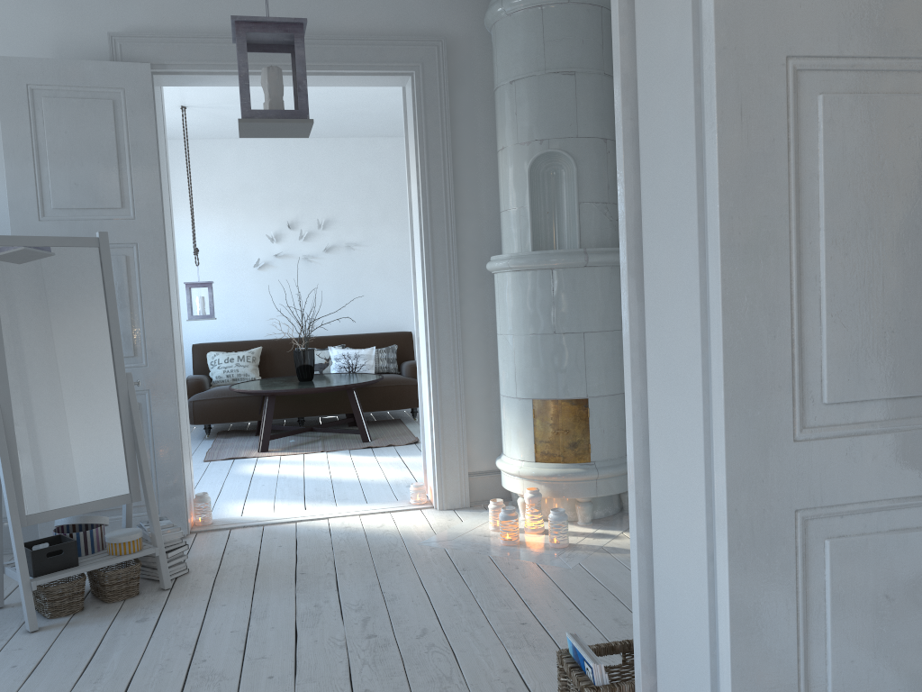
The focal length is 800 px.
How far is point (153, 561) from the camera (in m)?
3.48
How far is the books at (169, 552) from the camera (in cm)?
347.9
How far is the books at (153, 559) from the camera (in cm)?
348.5
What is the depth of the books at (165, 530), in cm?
347.2
